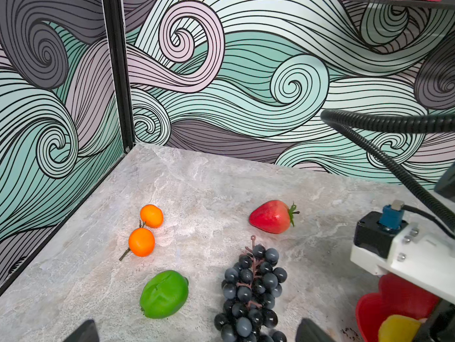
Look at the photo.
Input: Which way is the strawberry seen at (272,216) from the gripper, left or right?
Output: right
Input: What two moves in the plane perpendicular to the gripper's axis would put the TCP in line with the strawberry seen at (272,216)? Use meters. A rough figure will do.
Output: right: 0.14 m; down: 0.12 m
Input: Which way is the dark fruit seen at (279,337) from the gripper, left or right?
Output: right
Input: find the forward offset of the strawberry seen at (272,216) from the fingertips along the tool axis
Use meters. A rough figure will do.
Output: approximately 0.28 m
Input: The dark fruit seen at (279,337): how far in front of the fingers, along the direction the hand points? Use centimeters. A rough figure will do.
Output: approximately 11 cm
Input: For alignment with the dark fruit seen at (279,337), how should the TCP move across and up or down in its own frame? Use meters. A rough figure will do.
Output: right: 0.10 m; down: 0.17 m
